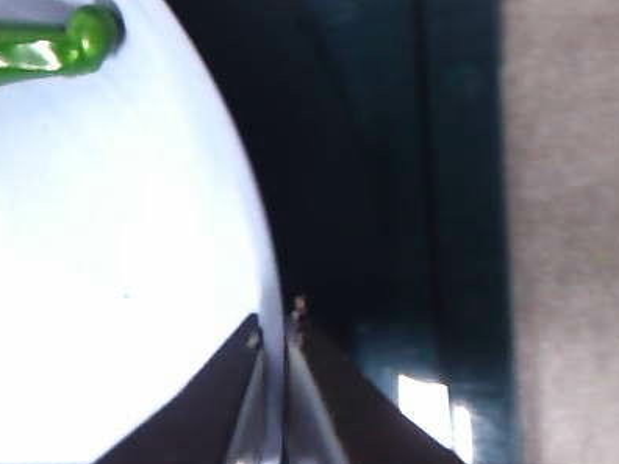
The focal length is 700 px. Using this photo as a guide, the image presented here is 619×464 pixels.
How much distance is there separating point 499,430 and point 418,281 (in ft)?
0.10

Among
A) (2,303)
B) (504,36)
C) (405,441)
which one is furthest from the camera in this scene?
(2,303)

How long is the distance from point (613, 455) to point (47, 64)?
0.13 metres

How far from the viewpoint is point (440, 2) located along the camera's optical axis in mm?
122

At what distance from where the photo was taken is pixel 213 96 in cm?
11.5

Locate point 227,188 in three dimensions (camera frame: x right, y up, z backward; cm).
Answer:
(-1.6, 0.9, -14.0)

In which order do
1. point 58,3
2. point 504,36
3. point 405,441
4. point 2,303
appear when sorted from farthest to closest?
point 2,303 > point 58,3 > point 504,36 > point 405,441

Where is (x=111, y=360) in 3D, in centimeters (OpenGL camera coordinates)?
(-4.5, -2.9, -16.2)

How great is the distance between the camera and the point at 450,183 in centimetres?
12.8

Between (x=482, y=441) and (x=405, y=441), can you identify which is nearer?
(x=405, y=441)

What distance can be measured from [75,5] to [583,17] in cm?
9.7

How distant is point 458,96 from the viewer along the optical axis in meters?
0.12

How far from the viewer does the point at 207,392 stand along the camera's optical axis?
0.10m

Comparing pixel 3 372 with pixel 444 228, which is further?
pixel 3 372

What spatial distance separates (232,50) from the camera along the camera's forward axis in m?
0.14

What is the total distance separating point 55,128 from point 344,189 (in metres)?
0.07

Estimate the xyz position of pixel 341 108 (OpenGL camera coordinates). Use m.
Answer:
(0.006, 0.024, -0.133)

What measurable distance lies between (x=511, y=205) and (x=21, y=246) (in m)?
0.11

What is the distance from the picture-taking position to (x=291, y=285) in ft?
0.47

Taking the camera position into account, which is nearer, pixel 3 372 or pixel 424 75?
pixel 424 75

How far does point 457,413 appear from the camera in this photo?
13.6 centimetres

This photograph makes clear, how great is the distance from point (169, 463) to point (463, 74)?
8.1cm

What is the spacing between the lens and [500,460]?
134mm
